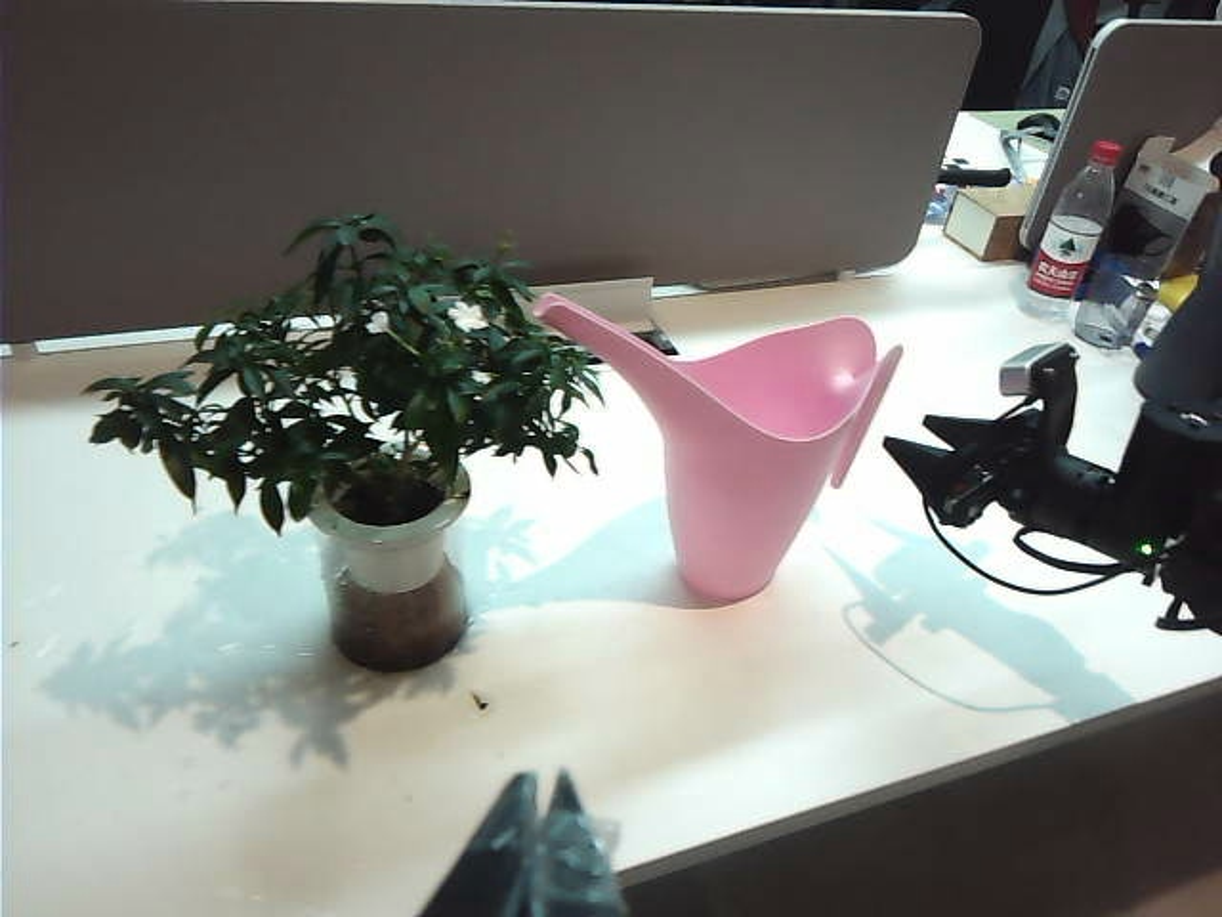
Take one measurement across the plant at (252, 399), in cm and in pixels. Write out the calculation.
Real size ≈ 23.9 cm
Opposite edges: (95, 441), (536, 324)
Size in pixels = √((536 - 95)² + (441 - 324)²) = 456 px
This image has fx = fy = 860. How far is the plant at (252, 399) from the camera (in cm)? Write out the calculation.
Distance from the camera = focal length · real size / size in pixels = 860 · 23.9 / 456 = 45.1 cm
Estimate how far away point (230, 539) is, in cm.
73.4
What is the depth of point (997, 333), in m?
1.175
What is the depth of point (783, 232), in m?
1.157
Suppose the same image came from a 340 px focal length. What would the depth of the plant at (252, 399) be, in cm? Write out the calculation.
Distance from the camera = focal length · real size / size in pixels = 340 · 23.9 / 456 = 17.8 cm
